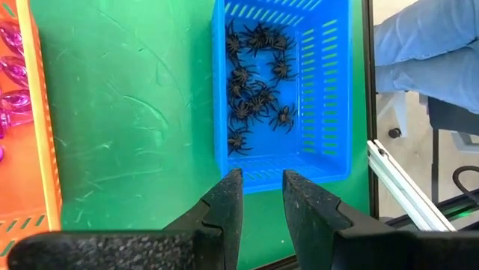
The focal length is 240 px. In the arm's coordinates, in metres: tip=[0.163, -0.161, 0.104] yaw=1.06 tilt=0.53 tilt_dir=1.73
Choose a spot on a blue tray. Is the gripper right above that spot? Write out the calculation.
Blue tray: at (310, 150)
Going straight down, the gripper lands at: (221, 164)
Error right in the image ≈ 0.102 m
Error up in the image ≈ 0.003 m
Image right, in the arm's axes = (cos(yaw), sin(yaw)) = (cos(1.06), sin(1.06)) = (0.489, 0.872)
Image up, in the arm's axes = (-sin(yaw), cos(yaw)) = (-0.872, 0.489)
Move = error right × image right + error up × image up = 0.102 × (0.489, 0.872) + 0.003 × (-0.872, 0.489) = (0.047, 0.090) m
Goal = tip + move = (0.163, -0.161) + (0.047, 0.090) = (0.210, -0.071) m
Length of the move = √(0.047² + 0.090²) = 0.102 m
Lined up (within 0.02 m)? 0.102 ≥ 0.02, so no
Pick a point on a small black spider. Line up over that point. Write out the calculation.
Small black spider: at (281, 67)
Going straight down, the gripper lands at: (221, 164)
Error right in the image ≈ 0.077 m
Error up in the image ≈ 0.082 m
Image right, in the arm's axes = (cos(yaw), sin(yaw)) = (cos(1.06), sin(1.06)) = (0.489, 0.872)
Image up, in the arm's axes = (-sin(yaw), cos(yaw)) = (-0.872, 0.489)
Move = error right × image right + error up × image up = 0.077 × (0.489, 0.872) + 0.082 × (-0.872, 0.489) = (-0.034, 0.107) m
Goal = tip + move = (0.163, -0.161) + (-0.034, 0.107) = (0.129, -0.054) m
Length of the move = √((-0.034)² + 0.107²) = 0.112 m
Lined up already (within 0.02 m)? 0.112 ≥ 0.02, so no
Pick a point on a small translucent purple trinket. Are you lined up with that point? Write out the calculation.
Small translucent purple trinket: at (12, 63)
Going straight down, the gripper lands at: (221, 164)
Error right in the image ≈ -0.123 m
Error up in the image ≈ 0.066 m
Image right, in the arm's axes = (cos(yaw), sin(yaw)) = (cos(1.06), sin(1.06)) = (0.489, 0.872)
Image up, in the arm's axes = (-sin(yaw), cos(yaw)) = (-0.872, 0.489)
Move = error right × image right + error up × image up = -0.123 × (0.489, 0.872) + 0.066 × (-0.872, 0.489) = (-0.118, -0.075) m
Goal = tip + move = (0.163, -0.161) + (-0.118, -0.075) = (0.045, -0.236) m
Length of the move = √((-0.118)² + (-0.075)²) = 0.140 m
Lined up (within 0.02 m)? 0.140 ≥ 0.02, so no
